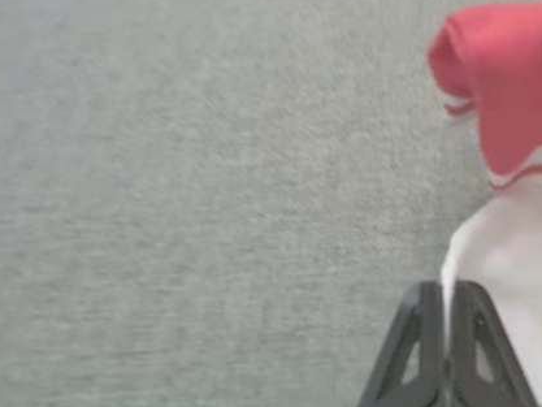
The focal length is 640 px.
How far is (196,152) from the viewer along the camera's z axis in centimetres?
16.3

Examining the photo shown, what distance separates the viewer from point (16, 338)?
0.453ft

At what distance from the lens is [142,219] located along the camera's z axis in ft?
0.50

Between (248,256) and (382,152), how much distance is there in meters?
0.04

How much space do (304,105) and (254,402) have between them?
8.1 cm

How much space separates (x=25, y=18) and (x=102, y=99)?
0.240 ft

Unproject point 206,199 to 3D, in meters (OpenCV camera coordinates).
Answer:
(-0.014, -0.001, 0.150)

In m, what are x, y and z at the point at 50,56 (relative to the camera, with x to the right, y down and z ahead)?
(-0.064, -0.044, 0.218)

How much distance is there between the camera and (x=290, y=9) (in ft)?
0.67

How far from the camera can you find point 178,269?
138 millimetres

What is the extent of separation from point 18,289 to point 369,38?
107 millimetres

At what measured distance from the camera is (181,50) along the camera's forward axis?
0.661ft

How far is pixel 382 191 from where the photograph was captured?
0.14m

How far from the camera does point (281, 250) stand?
134 mm

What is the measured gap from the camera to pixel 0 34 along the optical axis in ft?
0.79

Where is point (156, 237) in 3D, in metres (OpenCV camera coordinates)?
(-0.023, 0.007, 0.146)

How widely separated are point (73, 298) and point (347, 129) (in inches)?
2.73
